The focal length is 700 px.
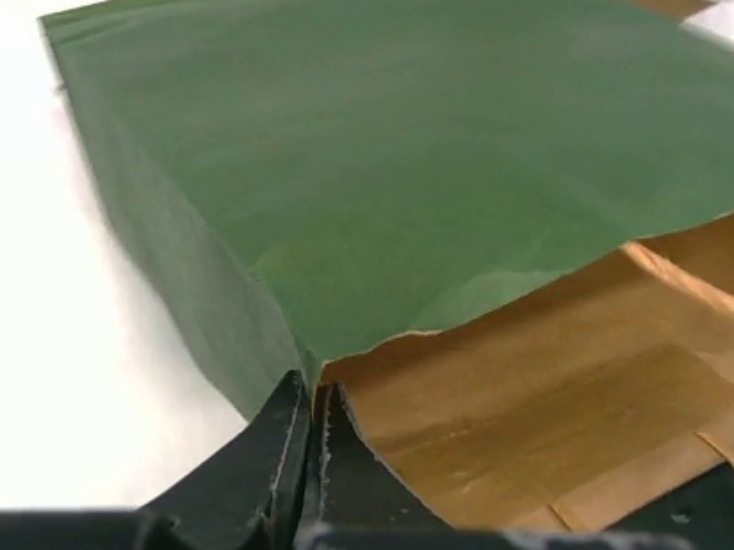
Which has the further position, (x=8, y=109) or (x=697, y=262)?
(x=8, y=109)

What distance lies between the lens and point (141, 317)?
1.272 ft

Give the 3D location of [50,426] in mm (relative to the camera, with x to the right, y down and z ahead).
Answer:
(-169, 81, 363)

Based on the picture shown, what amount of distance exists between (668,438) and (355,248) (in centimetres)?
16.2

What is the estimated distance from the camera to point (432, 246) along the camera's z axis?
0.145 metres

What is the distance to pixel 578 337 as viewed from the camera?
0.276m

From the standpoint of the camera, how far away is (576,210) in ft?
0.514

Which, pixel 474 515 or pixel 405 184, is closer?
pixel 405 184

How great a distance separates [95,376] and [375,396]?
7.59 inches

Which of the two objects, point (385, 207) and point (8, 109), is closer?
point (385, 207)

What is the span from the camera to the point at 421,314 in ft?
0.415

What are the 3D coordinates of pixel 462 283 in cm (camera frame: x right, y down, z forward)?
(1.8, 0.2, 13.4)

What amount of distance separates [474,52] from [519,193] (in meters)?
0.095

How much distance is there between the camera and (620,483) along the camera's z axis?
9.26 inches

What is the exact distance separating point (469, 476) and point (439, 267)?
117 mm

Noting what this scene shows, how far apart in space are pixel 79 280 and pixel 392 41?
0.226m

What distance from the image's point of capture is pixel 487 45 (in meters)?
0.244

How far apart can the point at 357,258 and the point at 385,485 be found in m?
0.063

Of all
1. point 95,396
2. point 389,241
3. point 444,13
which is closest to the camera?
point 389,241

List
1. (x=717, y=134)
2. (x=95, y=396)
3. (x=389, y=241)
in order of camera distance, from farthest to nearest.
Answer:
(x=95, y=396)
(x=717, y=134)
(x=389, y=241)

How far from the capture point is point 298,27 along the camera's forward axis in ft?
0.910

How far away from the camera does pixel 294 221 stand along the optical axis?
0.508 ft

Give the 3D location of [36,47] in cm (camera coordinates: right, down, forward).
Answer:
(-18.5, -12.8, 39.0)
